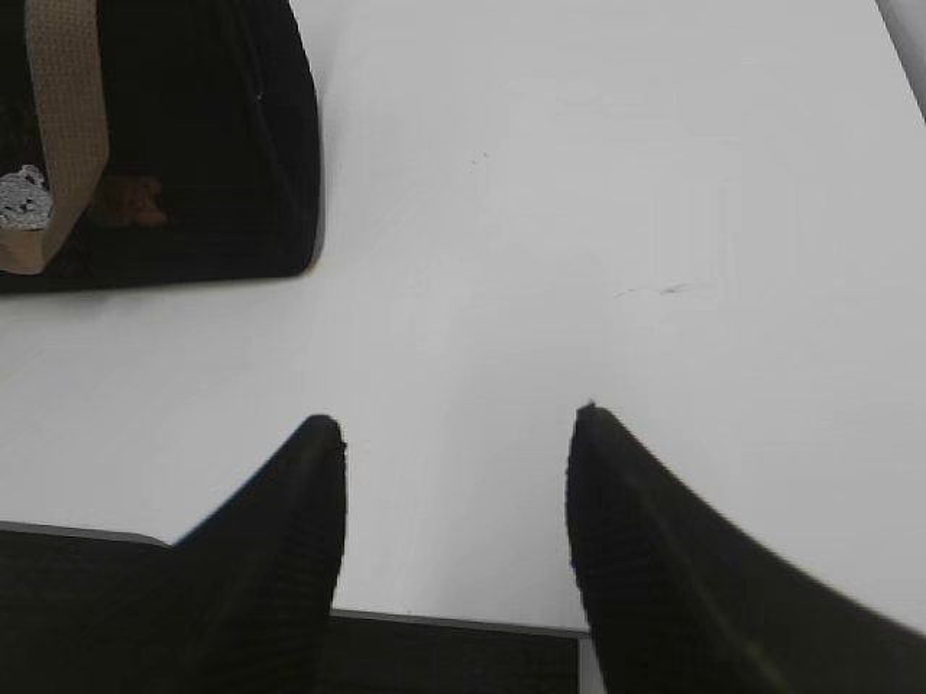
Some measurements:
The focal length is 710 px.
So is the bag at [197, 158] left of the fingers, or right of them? Left
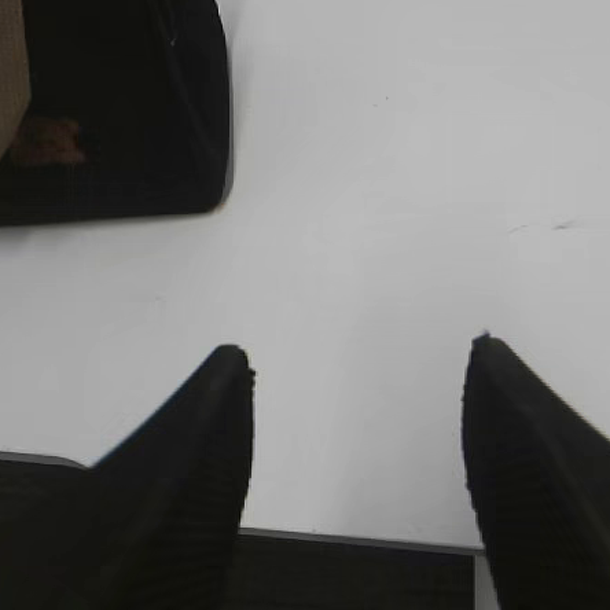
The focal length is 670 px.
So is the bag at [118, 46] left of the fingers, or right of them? Left
